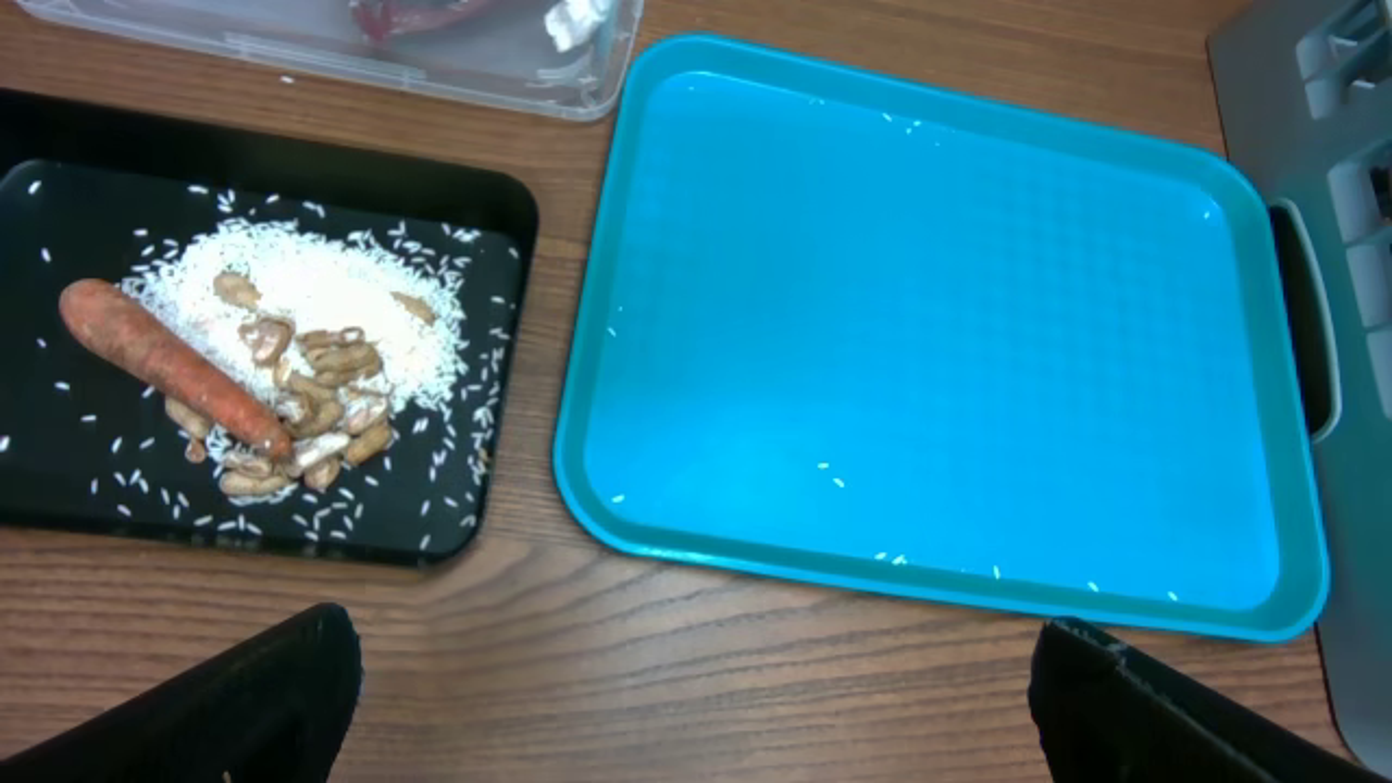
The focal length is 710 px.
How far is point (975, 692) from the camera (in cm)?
33.9
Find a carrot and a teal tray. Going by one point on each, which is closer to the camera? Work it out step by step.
Carrot: at (114, 325), depth ≈ 29.6 cm
Teal tray: at (929, 381), depth ≈ 38.3 cm
Compare the depths: 29.6 < 38.3
Closer: carrot
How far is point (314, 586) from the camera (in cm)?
30.6
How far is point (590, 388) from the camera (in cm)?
34.9
